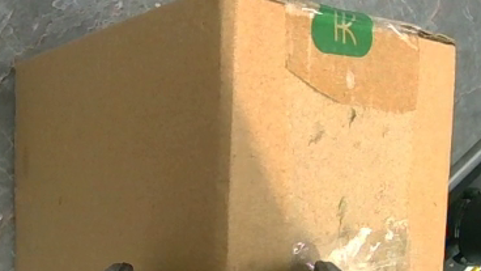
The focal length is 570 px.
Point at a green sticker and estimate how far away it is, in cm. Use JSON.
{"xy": [339, 28], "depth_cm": 14.5}
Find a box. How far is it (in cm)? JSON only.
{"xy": [232, 152], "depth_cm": 13.0}
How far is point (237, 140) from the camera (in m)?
0.13
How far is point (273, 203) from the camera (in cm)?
13.8
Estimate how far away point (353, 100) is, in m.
0.15
